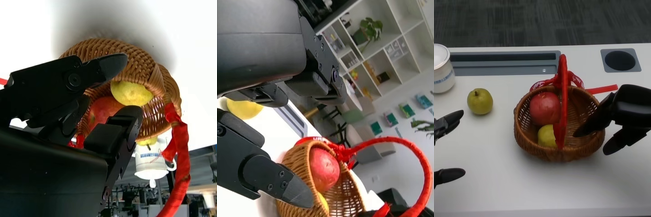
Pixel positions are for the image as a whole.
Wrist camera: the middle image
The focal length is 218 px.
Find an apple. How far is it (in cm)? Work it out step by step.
Position in the image: (323, 167)
Edge pixels: (319, 148), (329, 188)
Size in the image = √((329 − 319)² + (188 − 148)²) = 41 px
True size ≈ 6.8 cm
Depth = focal length × true size ÷ size in the image = 218 × 6.8 ÷ 41 = 36.2 cm
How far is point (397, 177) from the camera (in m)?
2.961
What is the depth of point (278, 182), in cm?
11.0
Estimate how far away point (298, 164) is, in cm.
29.8
